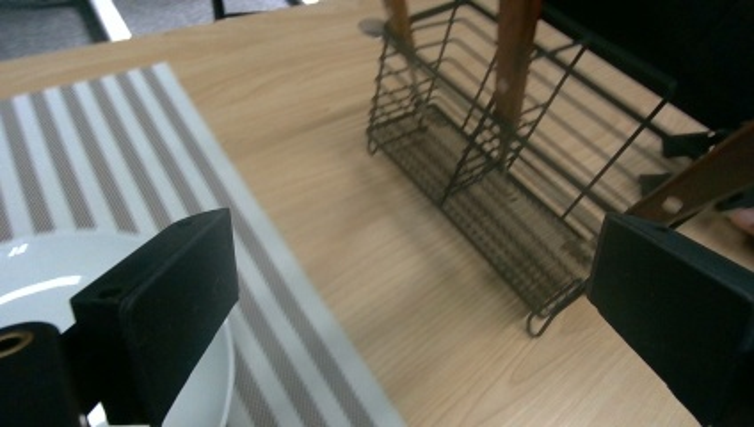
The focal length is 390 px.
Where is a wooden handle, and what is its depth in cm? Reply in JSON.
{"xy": [516, 20], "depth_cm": 15.3}
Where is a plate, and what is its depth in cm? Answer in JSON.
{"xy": [54, 262], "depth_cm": 24.1}
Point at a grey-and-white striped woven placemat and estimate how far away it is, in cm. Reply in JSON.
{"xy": [116, 164], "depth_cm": 30.5}
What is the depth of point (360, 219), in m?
0.308
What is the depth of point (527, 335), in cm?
27.0
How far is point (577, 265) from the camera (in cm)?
30.7
